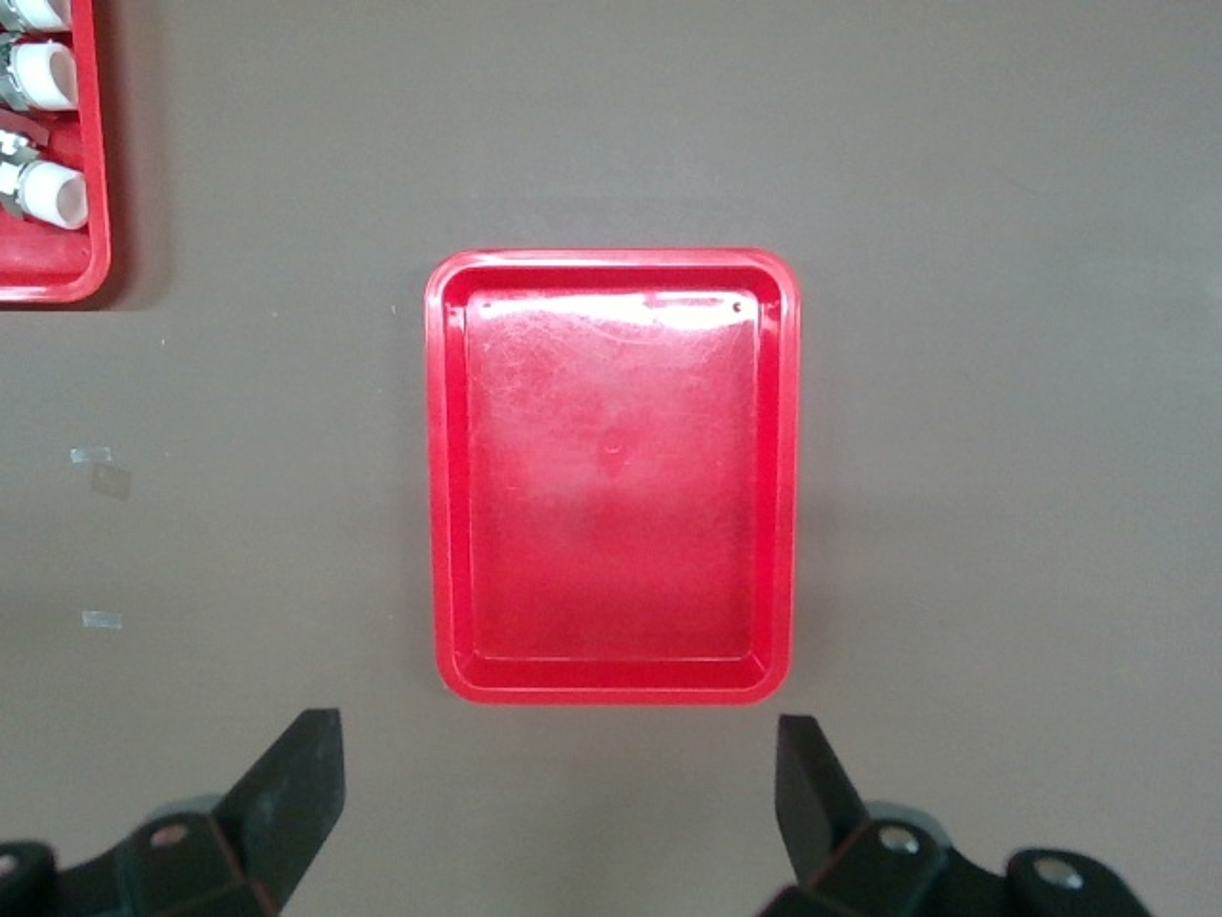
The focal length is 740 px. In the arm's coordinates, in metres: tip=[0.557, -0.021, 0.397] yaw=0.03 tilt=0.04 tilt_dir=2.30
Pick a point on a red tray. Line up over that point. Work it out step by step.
Red tray: at (613, 390)
Spot straight below the gripper: (609, 494)
Error right in the image ≈ 0.004 m
Error up in the image ≈ 0.078 m
Image right, in the arm's axes = (cos(yaw), sin(yaw)) = (cos(0.03), sin(0.03)) = (1.000, 0.030)
Image up, in the arm's axes = (-sin(yaw), cos(yaw)) = (-0.030, 1.000)
Move = error right × image right + error up × image up = 0.004 × (1.000, 0.030) + 0.078 × (-0.030, 1.000) = (0.002, 0.078) m
Target = tip + move = (0.557, -0.021) + (0.002, 0.078) = (0.559, 0.057) m
Length of the move = √(0.002² + 0.078²) = 0.078 m
Lined up already (within 0.02 m)? 0.078 ≥ 0.02, so no
